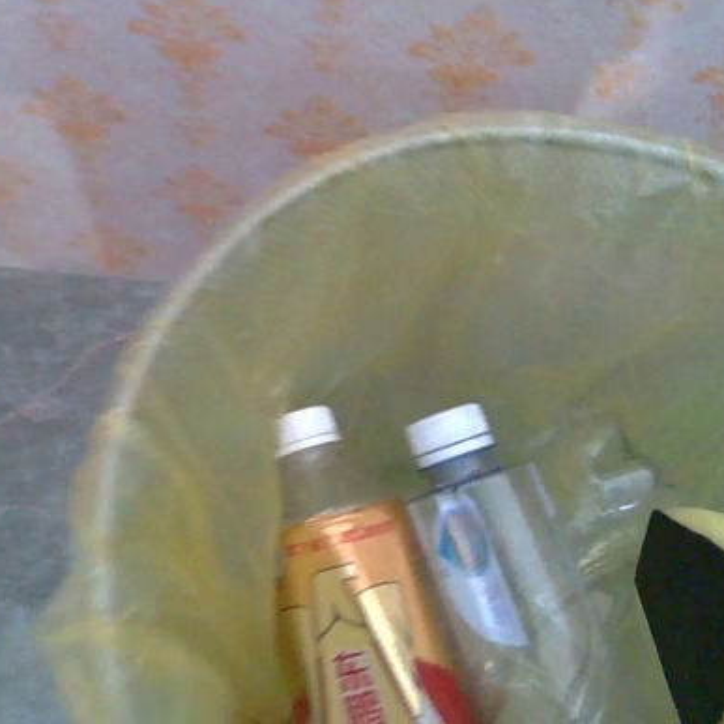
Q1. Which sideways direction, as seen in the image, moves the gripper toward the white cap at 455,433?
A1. right

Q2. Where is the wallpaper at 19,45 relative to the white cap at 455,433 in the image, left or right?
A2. left

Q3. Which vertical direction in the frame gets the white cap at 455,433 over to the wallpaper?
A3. up

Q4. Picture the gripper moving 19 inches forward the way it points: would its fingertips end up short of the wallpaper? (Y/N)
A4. N

